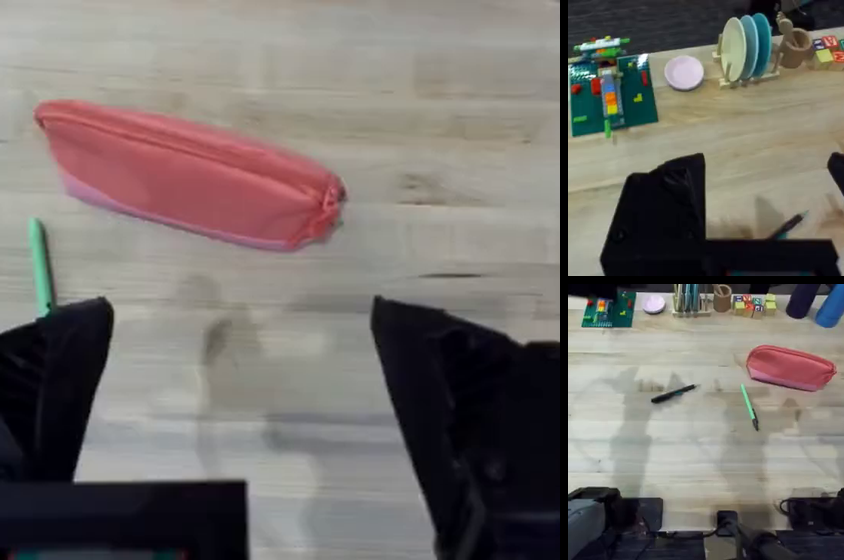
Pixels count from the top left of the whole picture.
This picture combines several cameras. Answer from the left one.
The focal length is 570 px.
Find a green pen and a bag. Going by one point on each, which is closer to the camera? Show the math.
Green pen: pixel (39, 266), depth: about 46.2 cm
Bag: pixel (185, 171), depth: about 39.1 cm
Depths: 39.1 < 46.2
Closer: bag
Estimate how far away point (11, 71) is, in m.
0.489
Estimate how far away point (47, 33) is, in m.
0.492
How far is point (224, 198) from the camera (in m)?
0.399
